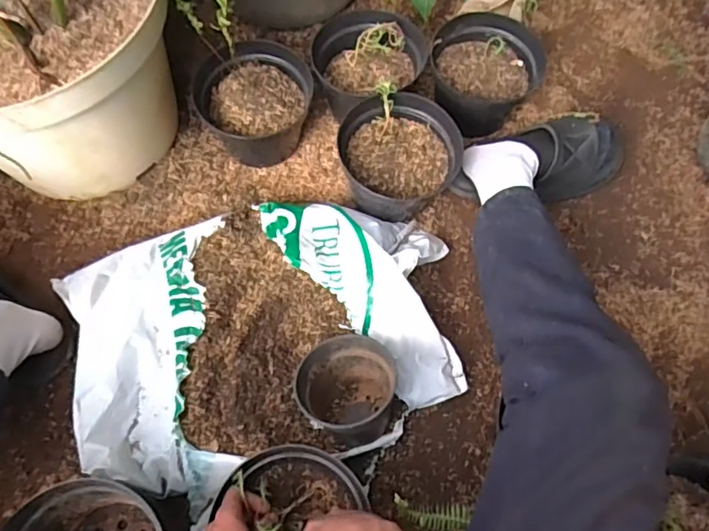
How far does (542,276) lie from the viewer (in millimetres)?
626

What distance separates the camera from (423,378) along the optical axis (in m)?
0.753

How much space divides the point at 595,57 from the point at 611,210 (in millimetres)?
304

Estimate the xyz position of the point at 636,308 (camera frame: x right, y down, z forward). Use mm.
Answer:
(416, 64, 826)

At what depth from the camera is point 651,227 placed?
2.885 feet

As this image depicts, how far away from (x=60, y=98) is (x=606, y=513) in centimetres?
66.9

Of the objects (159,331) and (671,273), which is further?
(671,273)

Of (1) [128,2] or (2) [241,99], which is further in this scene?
(2) [241,99]

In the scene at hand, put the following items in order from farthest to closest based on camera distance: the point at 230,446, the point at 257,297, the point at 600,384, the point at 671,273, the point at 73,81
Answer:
the point at 671,273 > the point at 257,297 > the point at 230,446 > the point at 73,81 > the point at 600,384

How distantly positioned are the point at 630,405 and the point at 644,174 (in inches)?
22.52

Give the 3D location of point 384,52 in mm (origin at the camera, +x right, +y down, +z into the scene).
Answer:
(46, -334, 877)

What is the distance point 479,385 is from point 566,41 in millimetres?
650

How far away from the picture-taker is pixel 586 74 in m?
0.990

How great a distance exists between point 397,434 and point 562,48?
29.16 inches

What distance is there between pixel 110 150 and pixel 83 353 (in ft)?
0.928

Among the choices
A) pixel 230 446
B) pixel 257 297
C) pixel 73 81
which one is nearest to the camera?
pixel 73 81

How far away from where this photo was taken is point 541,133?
836 millimetres

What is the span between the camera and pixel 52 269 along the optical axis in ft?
2.761

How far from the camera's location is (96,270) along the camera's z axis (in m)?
0.788

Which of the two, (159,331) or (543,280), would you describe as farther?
(159,331)

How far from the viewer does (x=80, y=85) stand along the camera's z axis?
0.630 metres

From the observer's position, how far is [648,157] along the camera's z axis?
0.934 meters

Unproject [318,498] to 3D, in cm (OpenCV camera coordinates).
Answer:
(-4.3, 27.9, 67.1)
